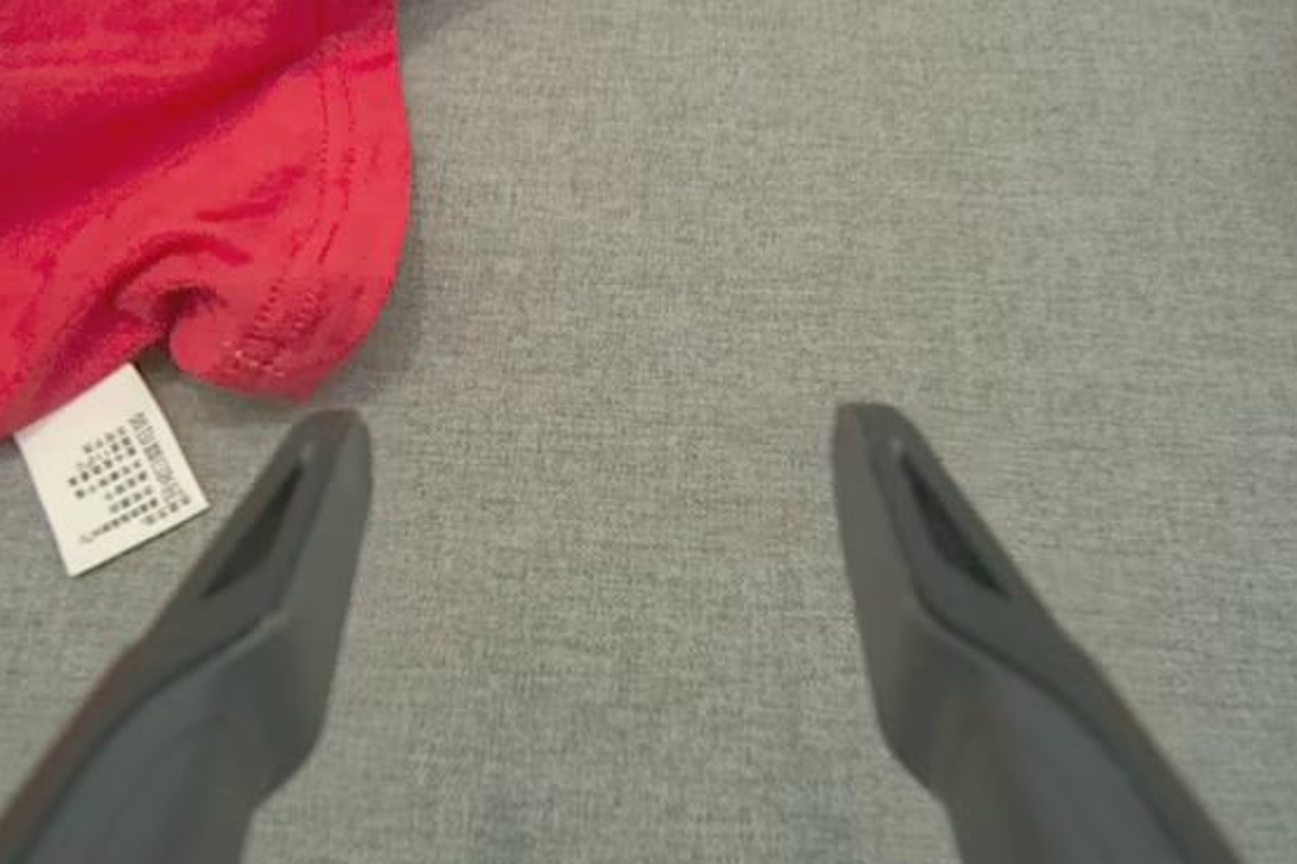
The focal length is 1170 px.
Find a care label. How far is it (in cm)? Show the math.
Location: (111, 469)
Endpoints: (41, 500), (174, 434)
Apparent size = √((174 - 41)² + (500 - 434)²) = 148 px
True size ≈ 2.6 cm
Depth = focal length · true size / apparent size = 1170 · 2.6 / 148 = 20.6 cm
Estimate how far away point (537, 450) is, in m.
0.208
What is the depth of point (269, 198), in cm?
22.0
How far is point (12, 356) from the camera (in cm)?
20.9
